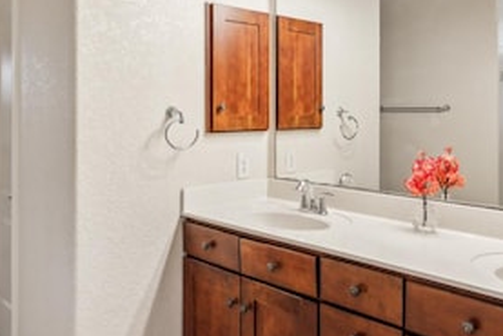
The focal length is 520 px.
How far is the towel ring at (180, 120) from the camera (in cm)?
228.5
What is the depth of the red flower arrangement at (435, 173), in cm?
197.0
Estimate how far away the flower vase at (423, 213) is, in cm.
202.1
